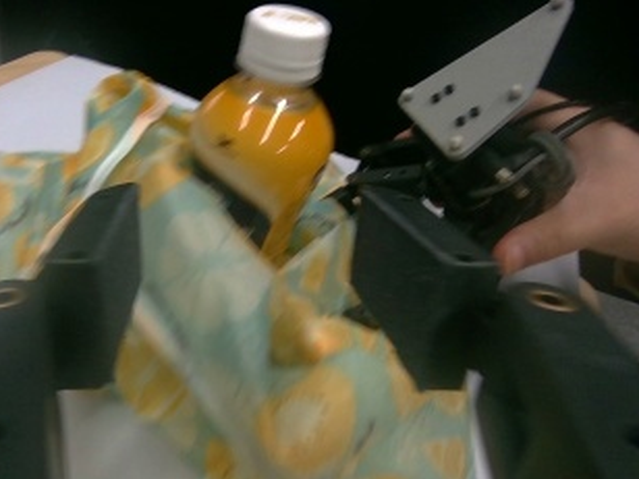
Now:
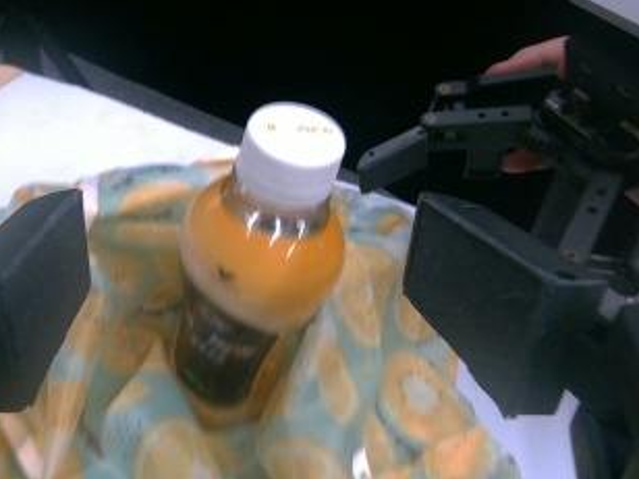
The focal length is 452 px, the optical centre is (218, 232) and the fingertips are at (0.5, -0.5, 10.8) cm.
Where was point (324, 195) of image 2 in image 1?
[313, 73]
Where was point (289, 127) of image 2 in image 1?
[282, 15]
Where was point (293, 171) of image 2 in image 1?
[287, 42]
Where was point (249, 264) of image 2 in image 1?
[249, 133]
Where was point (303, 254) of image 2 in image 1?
[293, 125]
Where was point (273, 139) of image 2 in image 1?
[269, 21]
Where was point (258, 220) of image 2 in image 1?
[258, 99]
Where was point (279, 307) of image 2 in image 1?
[272, 176]
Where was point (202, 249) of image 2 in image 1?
[209, 125]
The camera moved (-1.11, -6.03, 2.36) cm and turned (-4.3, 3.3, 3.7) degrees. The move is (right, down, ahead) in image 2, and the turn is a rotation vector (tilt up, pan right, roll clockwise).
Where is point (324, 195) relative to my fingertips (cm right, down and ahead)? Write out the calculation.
In image 1: (313, 73)
Lens distortion: small
With the camera's turn undone = (313, 73) rotated by (4.3, -3.3, -3.7) degrees = (277, 30)
Parallax in y = 30 - 195 = -165 px
Pixels from centre = 30 - 232 = -202 px
Depth = (focal length × move down - pixels from centre × move ahead) / parallax = (452 × (-6.03) - (-202) × 2.36) / (-165) = (-2725.56 - (-476.72)) / (-165) = -2248.84 / (-165) = 13.6 cm
Right of the camera = (x - centre x) × depth / focal length = (324 - 218) × 13.6 / 452 = 3.2 cm
Down from the camera = (y - centre y) × depth / focal length = (195 - 232) × 13.6 / 452 = -1.1 cm
Offset = (right, down, depth) - fingertips = (3.2, -1.1, 13.6) - (0.5, -0.5, 10.8) = (2.7, -0.6, 2.8) cm
Between the fingers? no
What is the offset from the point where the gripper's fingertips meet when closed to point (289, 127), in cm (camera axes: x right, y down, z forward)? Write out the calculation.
In image 1: (282, 15)
Lens distortion: small
With the camera's turn undone = (282, 15) rotated by (4.3, -3.3, -3.7) degrees = (242, -30)
Parallax in y = -30 - 127 = -157 px
Pixels from centre = -30 - 232 = -262 px
Depth = (focal length × move down - pixels from centre × move ahead) / parallax = (452 × (-6.03) - (-262) × 2.36) / (-157) = (-2725.56 - (-618.32)) / (-157) = -2107.24 / (-157) = 13.4 cm
Right of the camera = (x - centre x) × depth / focal length = (289 - 218) × 13.4 / 452 = 2.1 cm
Down from the camera = (y - centre y) × depth / focal length = (127 - 232) × 13.4 / 452 = -3.1 cm
Offset = (right, down, depth) - fingertips = (2.1, -3.1, 13.4) - (0.5, -0.5, 10.8) = (1.6, -2.6, 2.6) cm
Between the fingers? no
